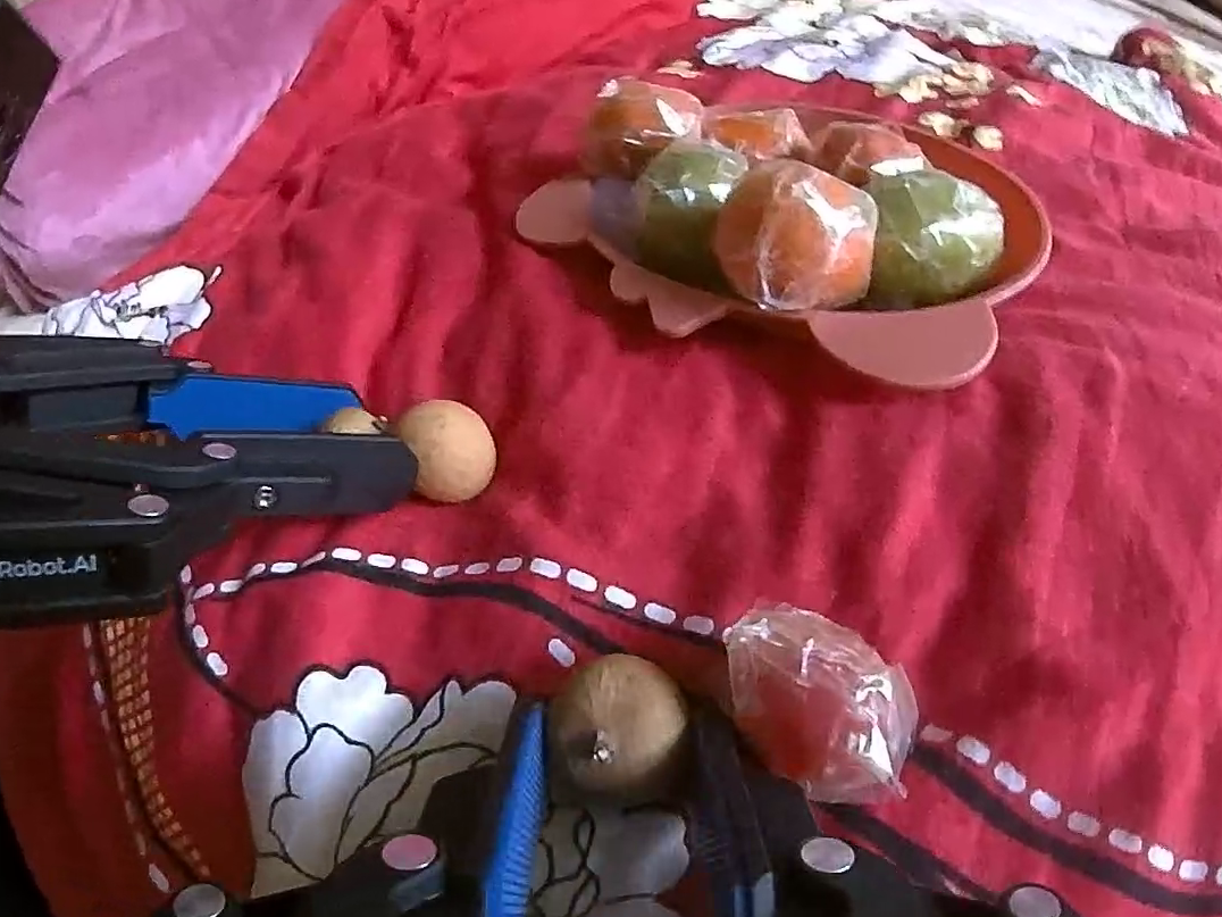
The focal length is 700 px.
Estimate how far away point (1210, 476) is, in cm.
11.7
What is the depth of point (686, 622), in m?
0.137
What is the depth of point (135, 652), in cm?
15.1
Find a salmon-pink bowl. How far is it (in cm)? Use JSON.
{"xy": [942, 346], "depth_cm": 14.6}
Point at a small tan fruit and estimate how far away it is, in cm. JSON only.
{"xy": [620, 710], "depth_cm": 11.1}
